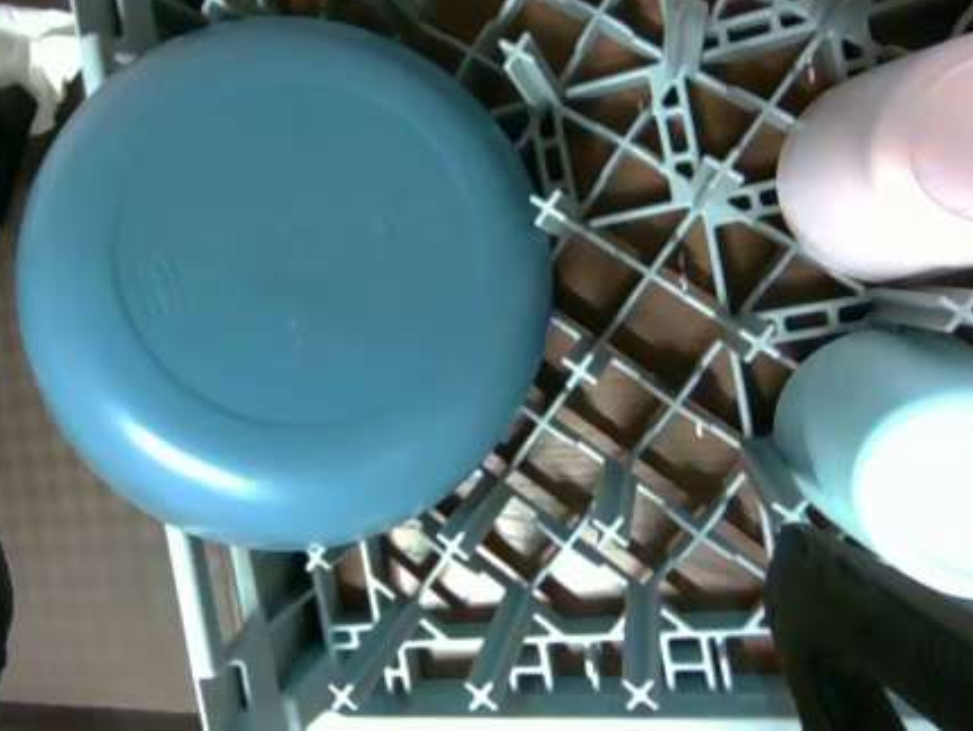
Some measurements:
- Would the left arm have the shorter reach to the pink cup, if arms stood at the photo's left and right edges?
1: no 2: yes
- 1: no
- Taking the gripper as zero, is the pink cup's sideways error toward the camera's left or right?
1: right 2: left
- 1: right
